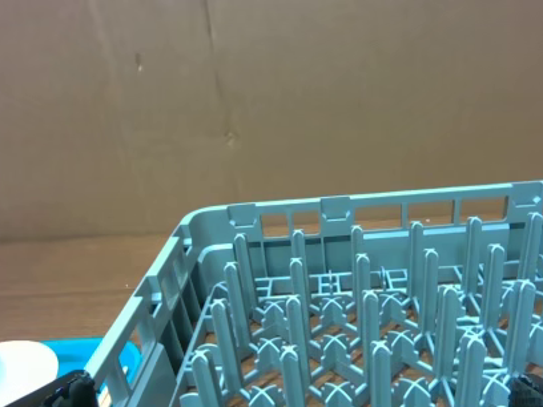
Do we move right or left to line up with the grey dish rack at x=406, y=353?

Right.

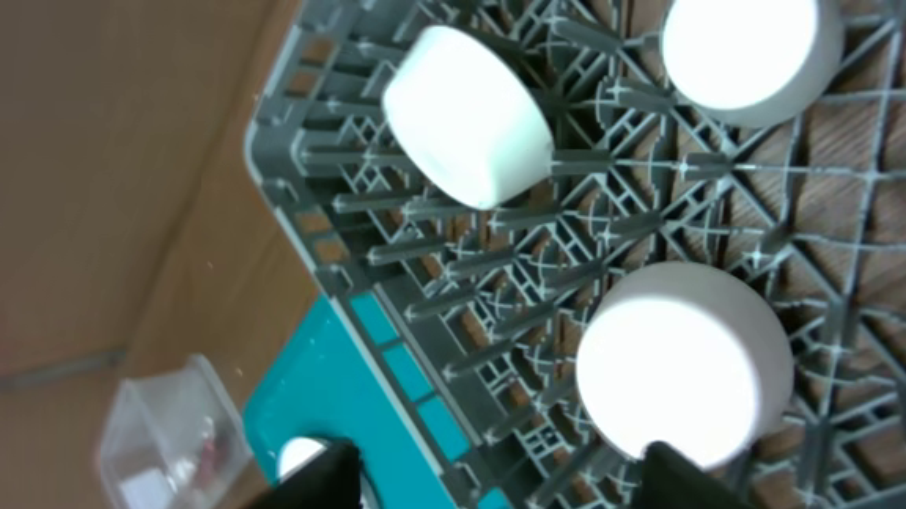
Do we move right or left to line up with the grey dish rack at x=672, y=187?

Right.

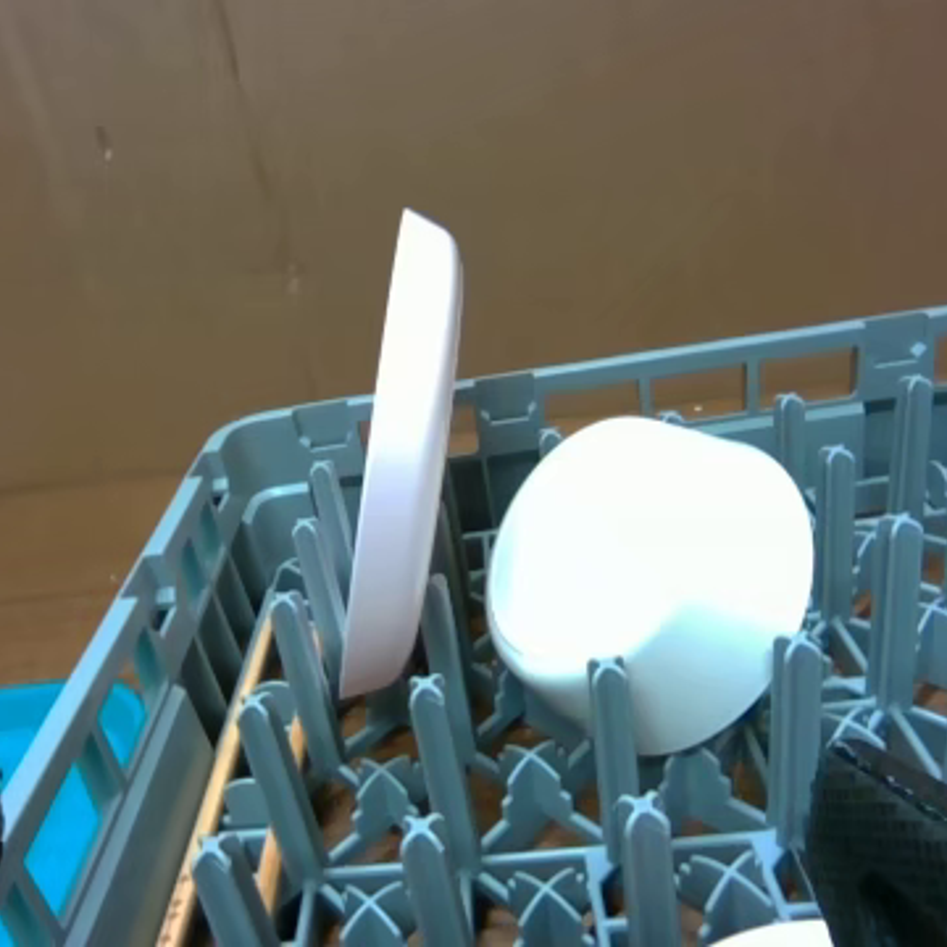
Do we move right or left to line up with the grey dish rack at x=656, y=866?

Right.

